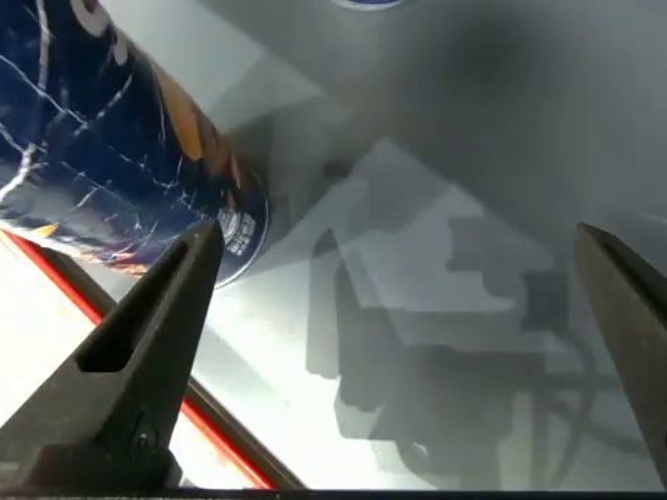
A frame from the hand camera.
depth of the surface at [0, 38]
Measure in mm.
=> 80 mm
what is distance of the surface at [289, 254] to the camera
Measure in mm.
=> 216 mm
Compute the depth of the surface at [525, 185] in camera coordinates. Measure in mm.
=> 209 mm
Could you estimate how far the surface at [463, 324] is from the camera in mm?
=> 198 mm
